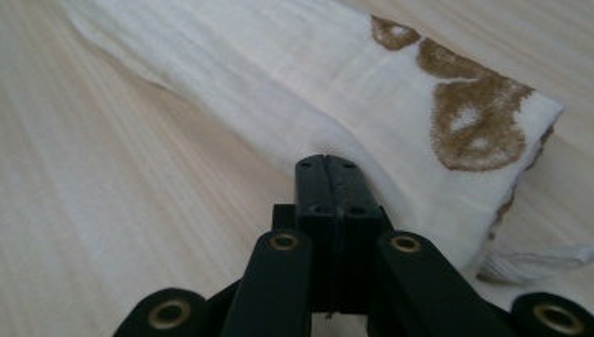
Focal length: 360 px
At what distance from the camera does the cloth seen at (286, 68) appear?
11.9 centimeters
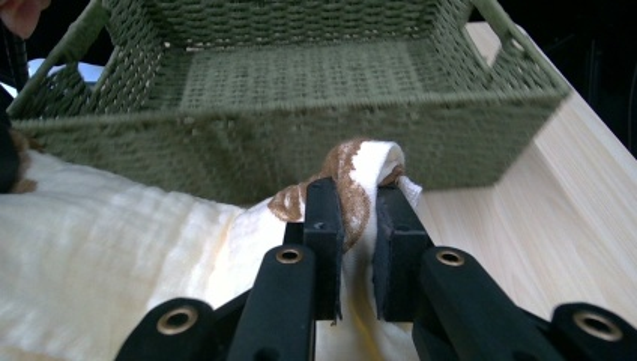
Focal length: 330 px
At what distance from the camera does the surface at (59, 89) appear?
25.0 centimeters
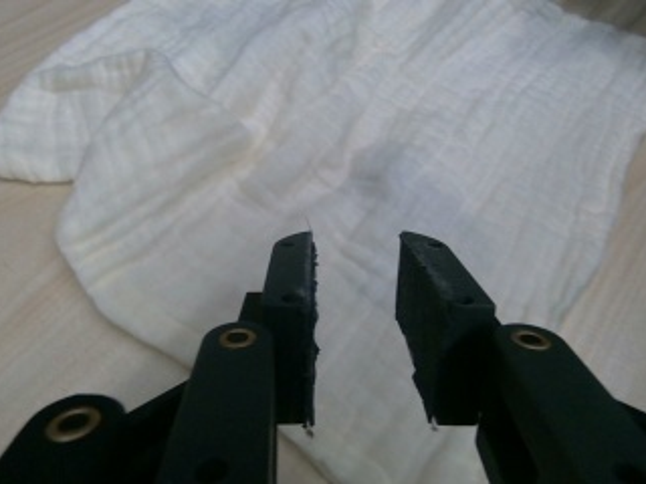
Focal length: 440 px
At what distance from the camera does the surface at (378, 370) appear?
15.4 centimeters
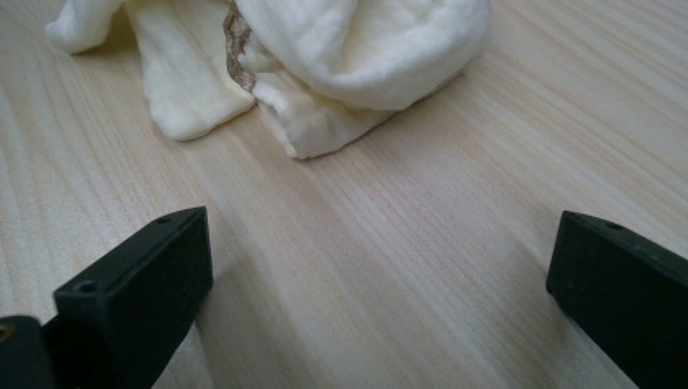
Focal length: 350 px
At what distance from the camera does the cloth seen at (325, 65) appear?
9.4 centimeters
